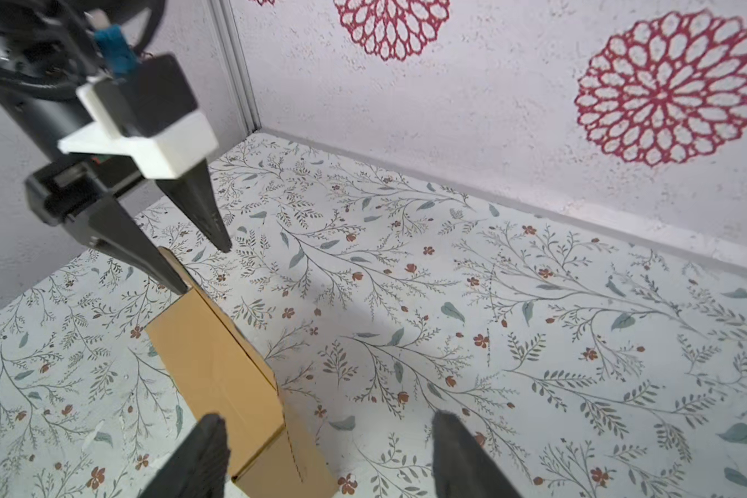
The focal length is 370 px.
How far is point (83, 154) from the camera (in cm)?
21.6
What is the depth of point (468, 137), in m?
0.608
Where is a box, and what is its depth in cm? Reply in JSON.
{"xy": [215, 359], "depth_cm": 27.5}
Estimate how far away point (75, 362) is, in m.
0.480
